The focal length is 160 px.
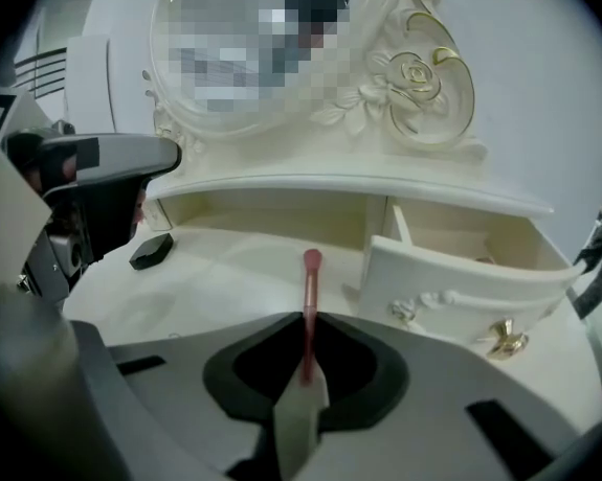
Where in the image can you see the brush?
(309, 295)

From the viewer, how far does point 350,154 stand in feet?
0.626

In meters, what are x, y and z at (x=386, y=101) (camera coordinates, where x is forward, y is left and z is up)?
(0.132, -0.099, 0.162)

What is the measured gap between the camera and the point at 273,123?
0.194m

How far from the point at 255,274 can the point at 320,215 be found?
0.444 feet

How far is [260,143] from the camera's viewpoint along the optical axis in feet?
0.746

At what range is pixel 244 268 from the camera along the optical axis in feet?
0.561

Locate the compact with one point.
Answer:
[150,251]

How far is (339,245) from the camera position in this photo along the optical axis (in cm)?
18.1

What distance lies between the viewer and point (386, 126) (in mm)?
151

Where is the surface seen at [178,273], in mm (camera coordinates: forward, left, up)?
(175, 158, -44)

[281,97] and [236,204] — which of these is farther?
[236,204]

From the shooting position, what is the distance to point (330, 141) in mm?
192

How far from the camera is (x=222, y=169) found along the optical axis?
281mm

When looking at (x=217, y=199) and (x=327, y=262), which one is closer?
(x=327, y=262)

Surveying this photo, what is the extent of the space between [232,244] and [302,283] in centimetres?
12.6

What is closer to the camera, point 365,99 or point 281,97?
point 365,99

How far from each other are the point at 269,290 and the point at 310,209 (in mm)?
154

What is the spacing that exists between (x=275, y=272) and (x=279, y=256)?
25 mm
